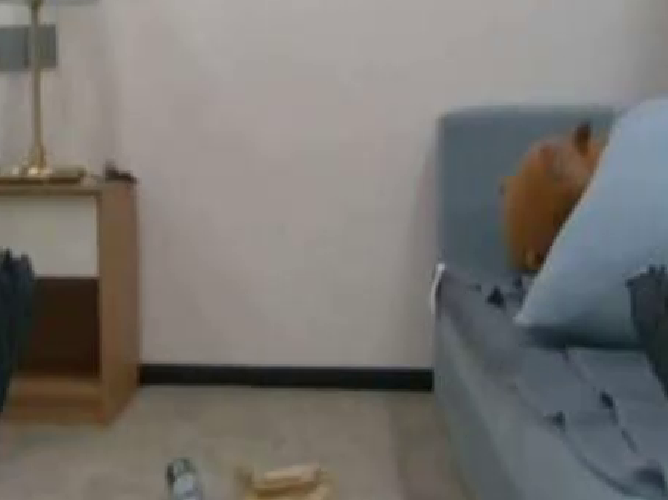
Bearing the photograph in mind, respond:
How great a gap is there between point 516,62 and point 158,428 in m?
1.16

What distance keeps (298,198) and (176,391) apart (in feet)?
1.72

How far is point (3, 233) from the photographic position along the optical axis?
1.63m

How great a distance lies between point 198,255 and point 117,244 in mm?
260

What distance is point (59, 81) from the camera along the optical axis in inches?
77.18

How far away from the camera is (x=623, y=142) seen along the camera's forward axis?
1.08 m

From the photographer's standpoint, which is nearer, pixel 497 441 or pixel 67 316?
pixel 497 441

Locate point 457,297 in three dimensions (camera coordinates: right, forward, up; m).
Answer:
(0.232, 1.401, -0.069)

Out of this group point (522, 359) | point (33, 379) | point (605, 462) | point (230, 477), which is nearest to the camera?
point (605, 462)

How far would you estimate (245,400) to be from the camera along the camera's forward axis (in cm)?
187.9

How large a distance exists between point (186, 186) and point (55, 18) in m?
0.51

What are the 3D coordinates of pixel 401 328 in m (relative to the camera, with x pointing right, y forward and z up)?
(0.179, 1.989, -0.163)

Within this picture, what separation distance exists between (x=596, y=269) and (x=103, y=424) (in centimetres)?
119.8

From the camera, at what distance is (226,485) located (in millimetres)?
1397

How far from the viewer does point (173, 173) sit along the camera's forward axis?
6.463 ft

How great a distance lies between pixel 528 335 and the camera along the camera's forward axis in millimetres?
945

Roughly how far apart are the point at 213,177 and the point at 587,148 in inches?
37.74

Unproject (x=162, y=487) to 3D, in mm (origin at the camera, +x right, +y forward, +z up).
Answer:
(-339, 1372, -351)

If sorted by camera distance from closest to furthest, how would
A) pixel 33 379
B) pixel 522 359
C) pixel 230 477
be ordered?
pixel 522 359 < pixel 230 477 < pixel 33 379

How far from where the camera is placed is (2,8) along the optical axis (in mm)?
1939

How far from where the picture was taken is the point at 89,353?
1.81 meters

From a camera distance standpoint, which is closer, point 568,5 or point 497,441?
point 497,441
